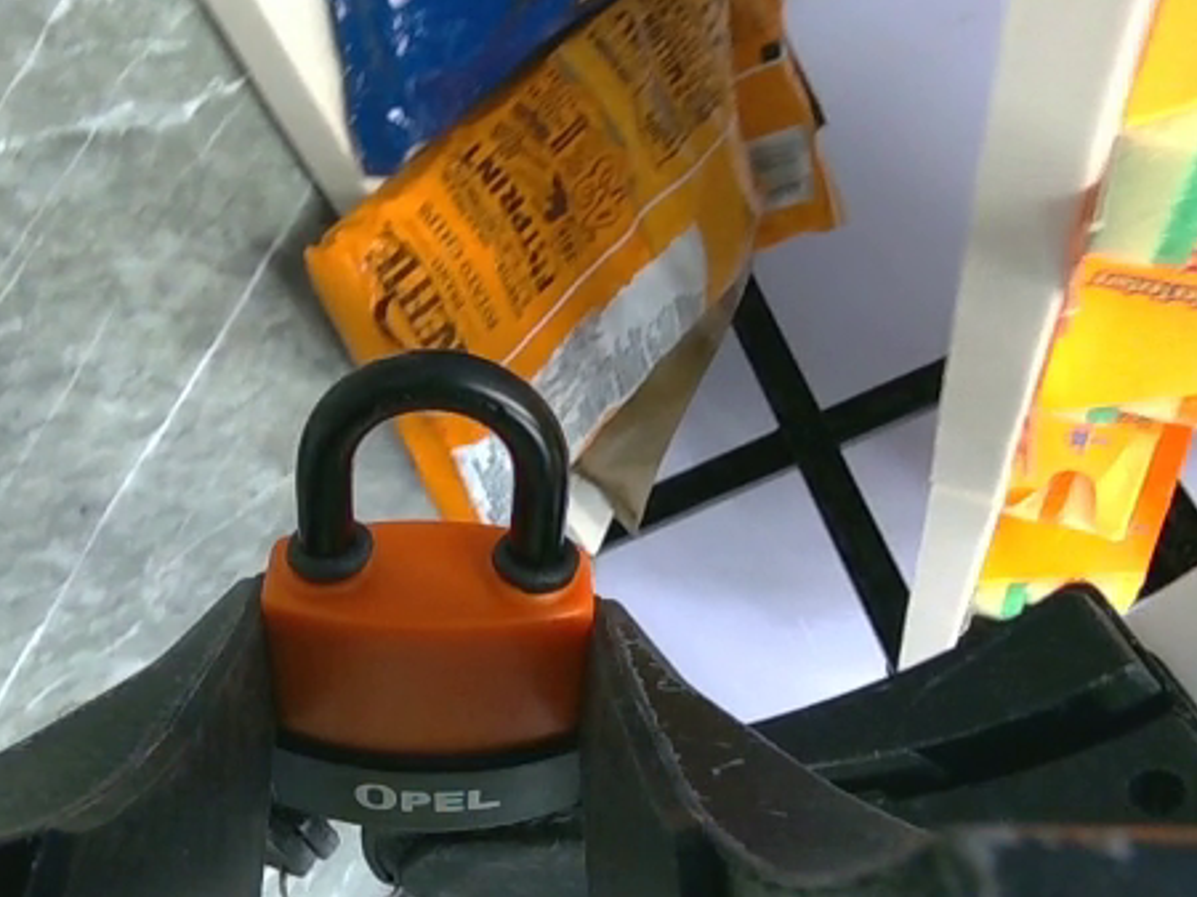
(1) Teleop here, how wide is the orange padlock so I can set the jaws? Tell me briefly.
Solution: Looks like 1.6 inches.
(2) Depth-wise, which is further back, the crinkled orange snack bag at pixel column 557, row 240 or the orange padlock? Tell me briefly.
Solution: the crinkled orange snack bag
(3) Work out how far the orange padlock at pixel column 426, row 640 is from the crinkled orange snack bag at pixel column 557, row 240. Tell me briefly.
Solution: It comes to 10.9 inches.
